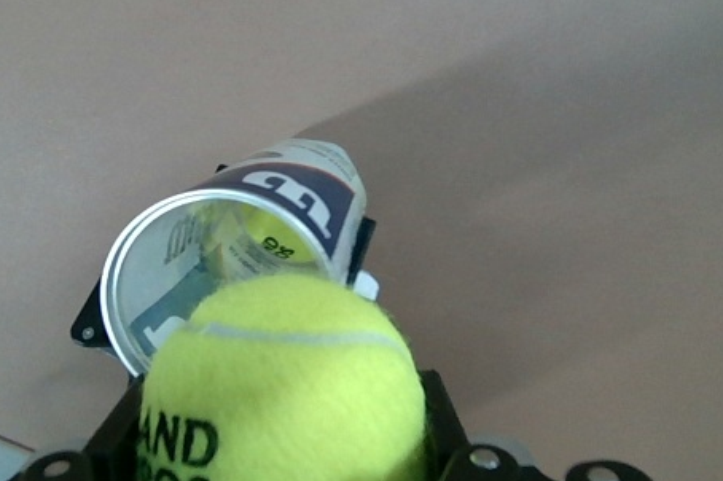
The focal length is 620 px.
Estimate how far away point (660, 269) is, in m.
0.39
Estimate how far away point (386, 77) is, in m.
0.38
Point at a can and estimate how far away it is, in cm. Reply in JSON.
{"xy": [281, 209], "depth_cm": 17.6}
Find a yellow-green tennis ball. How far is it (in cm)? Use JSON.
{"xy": [281, 443], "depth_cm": 10.6}
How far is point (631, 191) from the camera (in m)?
0.39
